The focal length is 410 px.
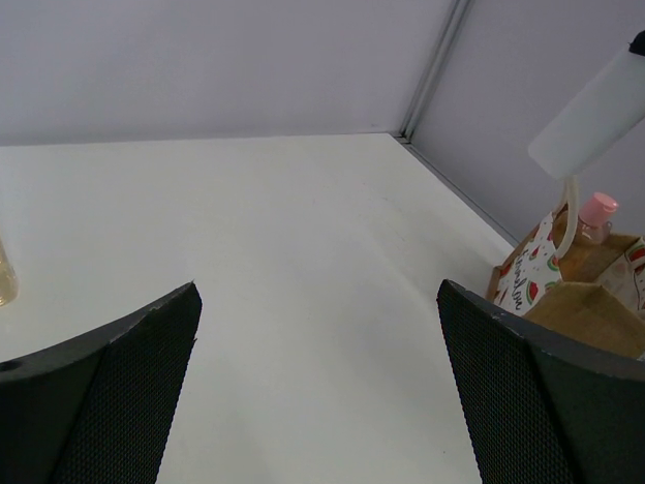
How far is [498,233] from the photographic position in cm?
79.0

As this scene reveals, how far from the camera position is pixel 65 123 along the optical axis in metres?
0.62

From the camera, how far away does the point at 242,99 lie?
2.443 feet

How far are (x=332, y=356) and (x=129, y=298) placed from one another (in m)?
0.24

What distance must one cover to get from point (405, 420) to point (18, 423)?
1.387 ft

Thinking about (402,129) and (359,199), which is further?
(402,129)

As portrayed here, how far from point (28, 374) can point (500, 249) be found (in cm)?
74.1

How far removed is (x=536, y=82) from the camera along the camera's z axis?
29.14 inches

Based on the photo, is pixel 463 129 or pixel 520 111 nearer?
pixel 520 111

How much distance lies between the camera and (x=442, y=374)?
1.585 ft

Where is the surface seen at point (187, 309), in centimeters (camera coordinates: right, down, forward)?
(-4.6, 2.3, 13.6)

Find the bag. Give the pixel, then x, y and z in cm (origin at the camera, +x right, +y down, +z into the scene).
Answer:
(583, 303), at (27.4, 6.5, 42.0)

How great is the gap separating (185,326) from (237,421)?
0.955 feet

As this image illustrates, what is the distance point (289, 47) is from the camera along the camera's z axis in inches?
28.39

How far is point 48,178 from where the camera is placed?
1.854ft

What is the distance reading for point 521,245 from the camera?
1.924 feet

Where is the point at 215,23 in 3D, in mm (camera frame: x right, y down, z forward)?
(-169, -344, 634)

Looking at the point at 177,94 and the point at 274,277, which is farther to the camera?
the point at 177,94
